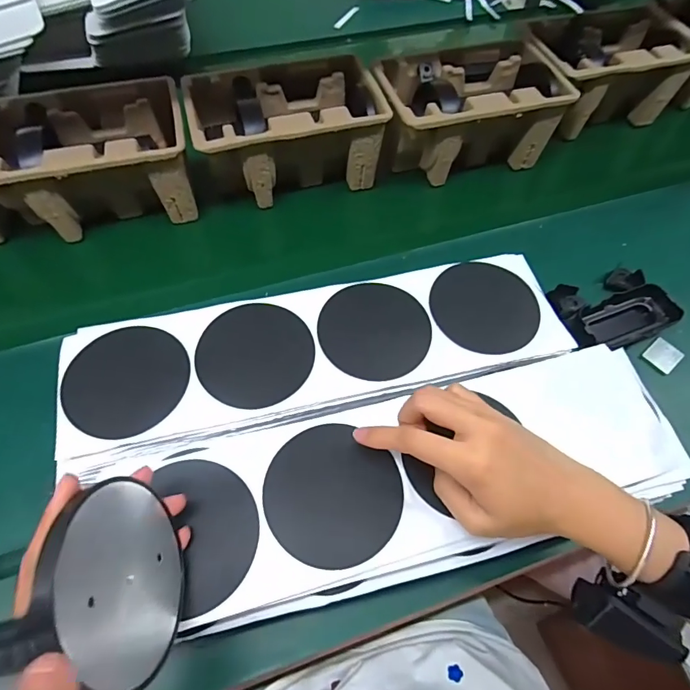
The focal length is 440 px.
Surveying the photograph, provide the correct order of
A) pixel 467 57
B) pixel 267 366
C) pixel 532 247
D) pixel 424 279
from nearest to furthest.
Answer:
pixel 267 366, pixel 424 279, pixel 532 247, pixel 467 57

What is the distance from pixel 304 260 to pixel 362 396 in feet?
1.139

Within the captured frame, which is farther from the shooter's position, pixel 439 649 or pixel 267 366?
pixel 439 649

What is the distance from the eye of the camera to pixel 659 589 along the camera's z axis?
272 mm

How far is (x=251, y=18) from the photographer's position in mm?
741

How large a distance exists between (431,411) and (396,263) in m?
0.286

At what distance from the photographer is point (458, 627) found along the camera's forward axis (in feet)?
1.467

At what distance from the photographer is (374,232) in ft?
2.085

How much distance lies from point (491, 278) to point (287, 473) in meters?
0.251

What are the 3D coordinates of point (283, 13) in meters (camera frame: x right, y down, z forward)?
(-0.106, -0.567, 0.754)

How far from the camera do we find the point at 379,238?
63.8 cm

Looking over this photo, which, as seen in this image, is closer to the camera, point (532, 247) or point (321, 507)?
point (321, 507)

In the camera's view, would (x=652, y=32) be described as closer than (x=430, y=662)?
No

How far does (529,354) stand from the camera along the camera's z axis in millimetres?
369

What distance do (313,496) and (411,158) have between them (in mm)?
473

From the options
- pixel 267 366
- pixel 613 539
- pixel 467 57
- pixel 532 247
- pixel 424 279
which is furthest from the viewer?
pixel 467 57

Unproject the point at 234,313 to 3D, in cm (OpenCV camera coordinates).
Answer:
(-9.6, -2.7, 38.2)

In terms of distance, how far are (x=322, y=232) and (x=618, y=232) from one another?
385 mm

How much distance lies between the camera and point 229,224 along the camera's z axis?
24.36 inches

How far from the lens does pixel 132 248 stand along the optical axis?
0.592 meters

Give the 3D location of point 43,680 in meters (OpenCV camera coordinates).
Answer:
(-0.112, 0.125, 0.164)

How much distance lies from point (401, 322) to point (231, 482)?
18.7cm

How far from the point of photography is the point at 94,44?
0.662 meters
